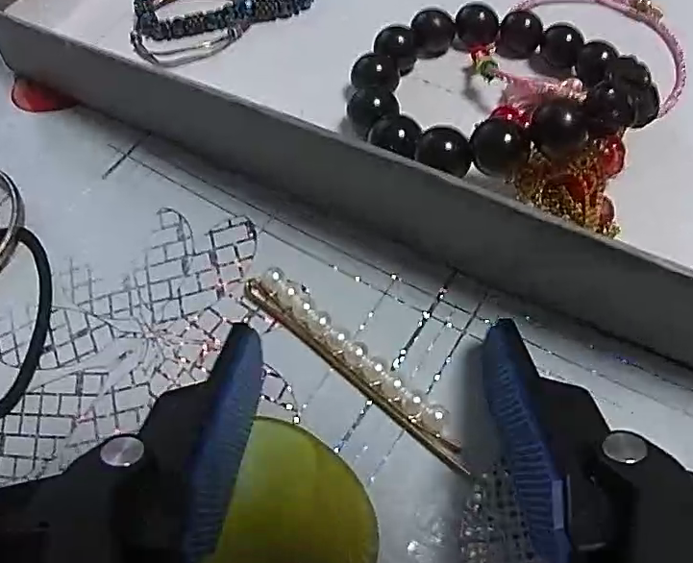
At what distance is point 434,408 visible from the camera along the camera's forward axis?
12.5 cm

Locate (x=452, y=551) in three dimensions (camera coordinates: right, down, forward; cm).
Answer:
(2.0, 5.5, 10.9)

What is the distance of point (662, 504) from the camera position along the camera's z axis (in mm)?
67

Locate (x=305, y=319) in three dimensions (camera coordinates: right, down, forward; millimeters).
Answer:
(-10, 9, 139)

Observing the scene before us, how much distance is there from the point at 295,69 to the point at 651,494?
0.527ft

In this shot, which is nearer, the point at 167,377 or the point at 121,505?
the point at 121,505

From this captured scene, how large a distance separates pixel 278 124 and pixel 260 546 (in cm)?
9.0

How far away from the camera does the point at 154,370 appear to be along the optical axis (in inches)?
5.33

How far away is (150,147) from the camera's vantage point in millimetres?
173

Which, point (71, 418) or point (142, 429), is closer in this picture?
point (142, 429)

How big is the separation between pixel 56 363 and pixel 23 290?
0.090 ft

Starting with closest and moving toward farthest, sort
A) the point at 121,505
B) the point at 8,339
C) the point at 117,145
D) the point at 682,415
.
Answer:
1. the point at 121,505
2. the point at 682,415
3. the point at 8,339
4. the point at 117,145

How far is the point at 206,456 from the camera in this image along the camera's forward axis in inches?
3.38

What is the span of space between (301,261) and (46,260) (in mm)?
75

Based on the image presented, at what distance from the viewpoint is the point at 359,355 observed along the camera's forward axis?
133 millimetres

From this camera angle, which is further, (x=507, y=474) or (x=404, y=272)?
(x=404, y=272)

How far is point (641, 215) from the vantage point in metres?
0.141

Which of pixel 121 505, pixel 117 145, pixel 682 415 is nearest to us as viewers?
pixel 121 505

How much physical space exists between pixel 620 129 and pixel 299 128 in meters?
0.075

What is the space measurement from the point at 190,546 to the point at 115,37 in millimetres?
195

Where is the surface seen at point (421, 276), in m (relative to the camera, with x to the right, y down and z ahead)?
(0.018, -0.001, 0.142)

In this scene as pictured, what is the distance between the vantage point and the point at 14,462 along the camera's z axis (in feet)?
0.408

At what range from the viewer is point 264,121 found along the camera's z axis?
127 millimetres
